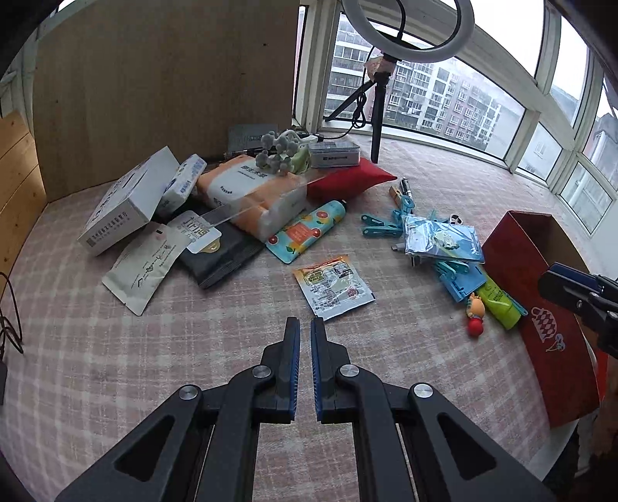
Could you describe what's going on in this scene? A black two-fingered gripper reaches over a table covered with a checked cloth, where packets, tubes, boxes and other small items are scattered. Behind the table are large windows looking out on apartment buildings.
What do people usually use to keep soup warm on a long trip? An insulated flask
Relative to the camera, is the spot at pixel (173, 124) nearer than the snack packet near (331, 285)? No.
Estimate the true distance between the green tube near (500, 301) and the snack packet near (331, 285). (Unit: centimeters) Roughly is fine. 21cm.
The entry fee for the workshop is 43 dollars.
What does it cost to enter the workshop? 43 dollars
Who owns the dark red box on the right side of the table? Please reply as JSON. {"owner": null, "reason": "The photo can't show who owns the box."}
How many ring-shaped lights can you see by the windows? There is one ring-shaped light by the windows.
